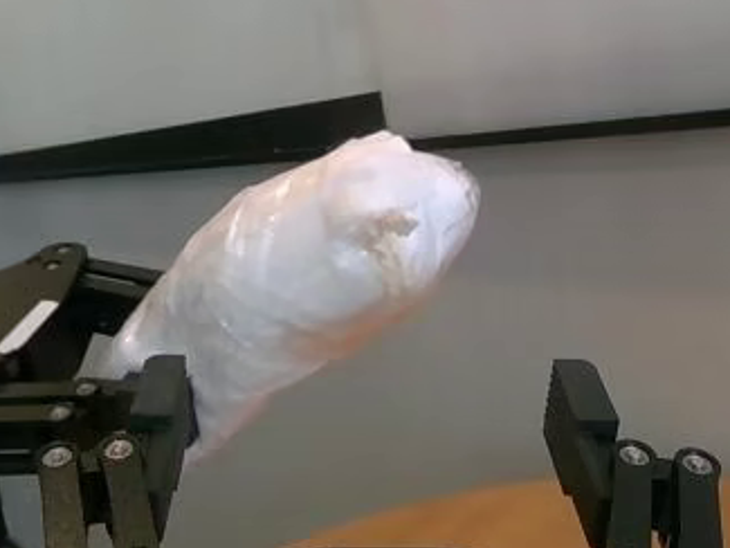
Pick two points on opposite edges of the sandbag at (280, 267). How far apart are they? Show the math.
Actual size ≈ 4.5 cm
Edges: (232, 201), (343, 353)
Size in pixels = √((343 − 232)² + (353 − 201)²) = 188 px
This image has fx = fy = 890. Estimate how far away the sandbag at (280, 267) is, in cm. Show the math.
Distance from the camera = focal length × actual size ÷ size in pixels = 890 × 4.5 ÷ 188 = 21.3 cm
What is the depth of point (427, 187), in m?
0.192
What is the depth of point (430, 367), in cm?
85.0
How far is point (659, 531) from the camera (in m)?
0.131
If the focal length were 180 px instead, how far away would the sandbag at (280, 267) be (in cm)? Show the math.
Distance from the camera = focal length × actual size ÷ size in pixels = 180 × 4.5 ÷ 188 = 4.3 cm
